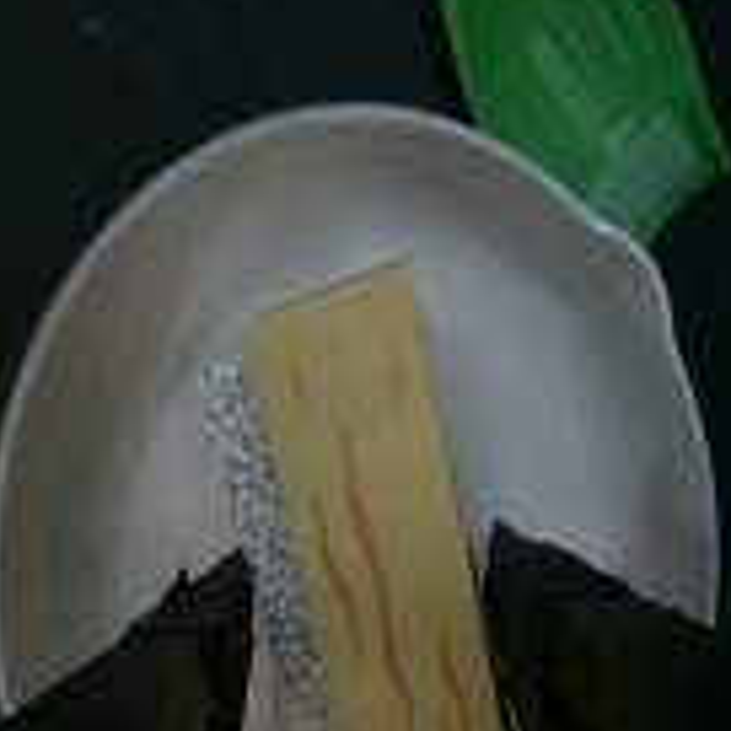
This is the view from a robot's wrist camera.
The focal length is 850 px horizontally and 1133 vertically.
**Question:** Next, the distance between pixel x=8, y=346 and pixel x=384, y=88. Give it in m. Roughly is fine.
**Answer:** ~0.08 meters

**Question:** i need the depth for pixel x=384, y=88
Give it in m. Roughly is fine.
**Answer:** ~0.16 meters

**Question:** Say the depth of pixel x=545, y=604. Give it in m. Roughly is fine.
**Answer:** ~0.12 meters

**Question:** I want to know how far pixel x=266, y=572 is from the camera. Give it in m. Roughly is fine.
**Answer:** ~0.14 meters

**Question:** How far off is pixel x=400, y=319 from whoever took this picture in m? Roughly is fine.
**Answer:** ~0.13 meters

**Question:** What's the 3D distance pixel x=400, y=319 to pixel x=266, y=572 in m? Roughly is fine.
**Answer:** ~0.04 meters

